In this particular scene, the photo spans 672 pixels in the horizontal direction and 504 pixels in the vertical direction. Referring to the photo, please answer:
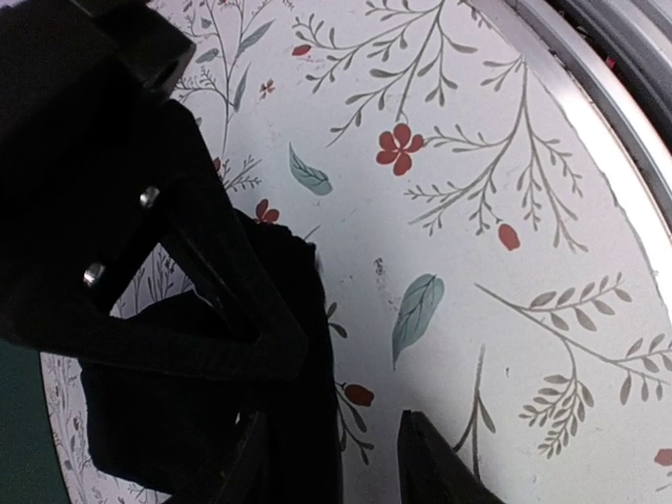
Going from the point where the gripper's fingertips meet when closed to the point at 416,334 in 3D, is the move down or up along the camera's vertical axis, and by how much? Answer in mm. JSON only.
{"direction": "up", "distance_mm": 24}

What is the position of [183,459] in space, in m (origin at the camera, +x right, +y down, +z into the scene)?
(-0.070, 0.099, 0.137)

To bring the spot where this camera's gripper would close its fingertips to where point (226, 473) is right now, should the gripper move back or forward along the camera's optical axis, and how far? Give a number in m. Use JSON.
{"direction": "back", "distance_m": 0.032}

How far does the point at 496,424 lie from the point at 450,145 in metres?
0.090

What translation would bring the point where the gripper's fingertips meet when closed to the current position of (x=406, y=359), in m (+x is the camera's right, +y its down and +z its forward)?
(0.023, -0.016, 0.014)

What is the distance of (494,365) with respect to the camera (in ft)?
0.308

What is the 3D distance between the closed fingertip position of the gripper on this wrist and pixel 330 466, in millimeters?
29

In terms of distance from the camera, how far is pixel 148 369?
0.219 ft

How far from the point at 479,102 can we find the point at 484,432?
0.350 feet

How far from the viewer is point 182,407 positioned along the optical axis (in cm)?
14.2

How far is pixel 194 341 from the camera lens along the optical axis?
0.254ft

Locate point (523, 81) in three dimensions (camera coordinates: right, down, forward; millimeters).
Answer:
(65, -57, 102)

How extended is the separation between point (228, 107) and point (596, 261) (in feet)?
0.583

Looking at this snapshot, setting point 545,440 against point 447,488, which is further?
point 545,440

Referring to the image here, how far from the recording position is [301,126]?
5.75 inches

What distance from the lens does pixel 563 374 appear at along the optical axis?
0.083 metres

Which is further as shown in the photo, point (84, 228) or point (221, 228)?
point (221, 228)

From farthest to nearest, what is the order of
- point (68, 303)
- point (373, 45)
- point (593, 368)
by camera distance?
point (373, 45) → point (593, 368) → point (68, 303)

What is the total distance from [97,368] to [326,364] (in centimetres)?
14.6

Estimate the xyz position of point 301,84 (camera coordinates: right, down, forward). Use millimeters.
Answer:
(-14, -74, 151)

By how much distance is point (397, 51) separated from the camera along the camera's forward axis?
0.129m

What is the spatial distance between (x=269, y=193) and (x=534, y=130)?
0.345ft

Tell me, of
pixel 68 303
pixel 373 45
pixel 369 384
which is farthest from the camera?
pixel 373 45

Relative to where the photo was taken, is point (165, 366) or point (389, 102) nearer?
point (165, 366)

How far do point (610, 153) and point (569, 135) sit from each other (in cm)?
1.5

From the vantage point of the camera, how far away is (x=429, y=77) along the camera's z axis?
4.73 inches

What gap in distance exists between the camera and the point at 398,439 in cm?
10.1
